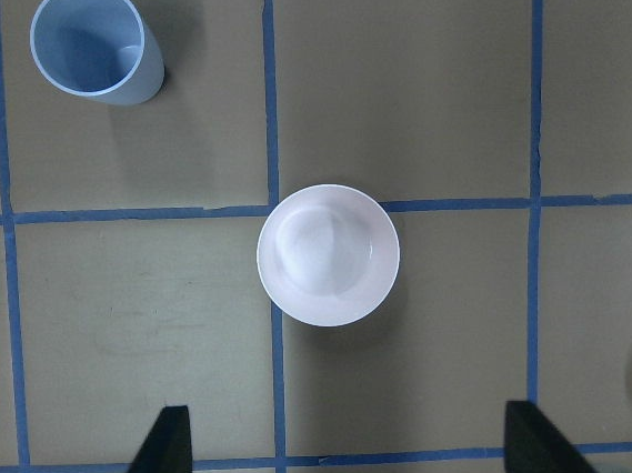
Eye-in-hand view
**How far back from the lens is point column 122, row 315 in centimeters?**
47.6 cm

**How far back from the lens is point column 572, row 364 in centimeters?**
49.9 cm

**How far back from the lens is point column 624, row 202 in centimeters?**
47.4 cm

**How far back from the lens is point column 425, row 415 in centimeters?**
50.2 cm

**How far back from the lens is point column 213, row 439 in centimeters?**
49.7 cm

**How far back from the lens is point column 333, row 464 in centimeters?**
50.3 cm

**Looking at this photo, what's the depth of point column 584, row 336 in centimeters?**
49.5 cm

**Between point column 122, row 315 and point column 572, row 364, how far is it in centimeters?**
42.5 cm

